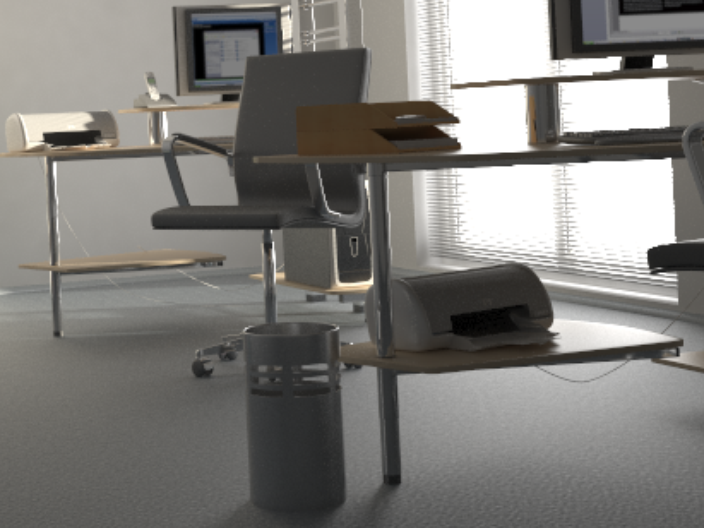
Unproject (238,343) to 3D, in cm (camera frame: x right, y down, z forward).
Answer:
(-37, 26, 501)

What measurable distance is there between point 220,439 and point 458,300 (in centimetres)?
81

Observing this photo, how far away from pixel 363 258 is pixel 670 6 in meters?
2.43

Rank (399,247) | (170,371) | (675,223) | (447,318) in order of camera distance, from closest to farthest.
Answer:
(447,318) → (170,371) → (675,223) → (399,247)

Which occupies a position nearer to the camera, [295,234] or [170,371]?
[170,371]

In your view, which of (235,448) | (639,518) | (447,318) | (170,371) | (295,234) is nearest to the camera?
(639,518)

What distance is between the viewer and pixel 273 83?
527 centimetres

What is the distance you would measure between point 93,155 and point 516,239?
209cm

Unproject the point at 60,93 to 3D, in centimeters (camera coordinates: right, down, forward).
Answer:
(-149, -87, 765)

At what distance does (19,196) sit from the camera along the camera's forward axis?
7.59 m

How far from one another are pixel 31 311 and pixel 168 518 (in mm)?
3773

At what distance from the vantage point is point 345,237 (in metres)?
6.06

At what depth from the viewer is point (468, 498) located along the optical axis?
132 inches

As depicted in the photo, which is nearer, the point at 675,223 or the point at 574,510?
the point at 574,510

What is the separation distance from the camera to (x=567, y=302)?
6.52 meters

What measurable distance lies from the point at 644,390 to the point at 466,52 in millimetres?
3257

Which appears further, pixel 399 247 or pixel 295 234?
pixel 399 247

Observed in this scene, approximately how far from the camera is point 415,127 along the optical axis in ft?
12.0

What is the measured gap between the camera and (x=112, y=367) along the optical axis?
5.17 m

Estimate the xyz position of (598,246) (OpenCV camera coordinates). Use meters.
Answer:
(1.04, -0.08, 6.66)

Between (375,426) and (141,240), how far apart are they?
4.00m

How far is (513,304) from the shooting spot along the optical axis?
366 cm

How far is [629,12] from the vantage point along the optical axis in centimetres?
385
